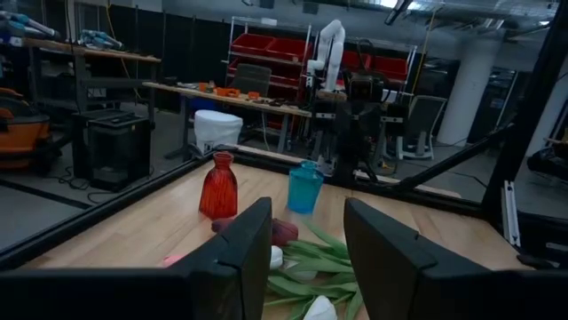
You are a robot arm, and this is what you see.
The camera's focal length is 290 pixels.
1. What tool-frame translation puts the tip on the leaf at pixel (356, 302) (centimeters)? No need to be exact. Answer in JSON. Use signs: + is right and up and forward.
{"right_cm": 8, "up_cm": -23, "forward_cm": 18}
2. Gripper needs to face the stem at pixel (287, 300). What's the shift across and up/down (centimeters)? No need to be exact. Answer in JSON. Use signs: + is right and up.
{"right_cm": -1, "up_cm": -22}
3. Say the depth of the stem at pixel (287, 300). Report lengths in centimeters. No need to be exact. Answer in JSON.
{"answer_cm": 34}
